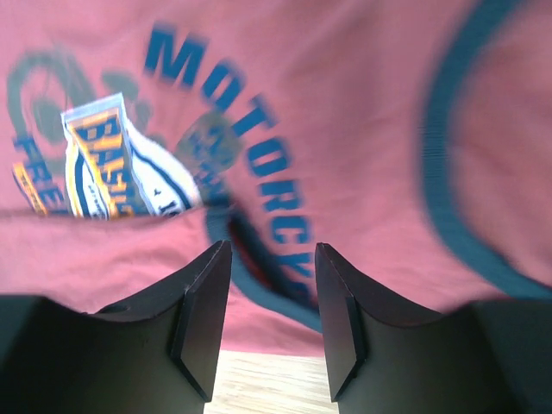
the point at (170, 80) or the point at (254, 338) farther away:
point at (254, 338)
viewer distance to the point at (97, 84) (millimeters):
217
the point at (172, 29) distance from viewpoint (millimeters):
185
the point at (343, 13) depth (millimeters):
154
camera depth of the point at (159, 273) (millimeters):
266
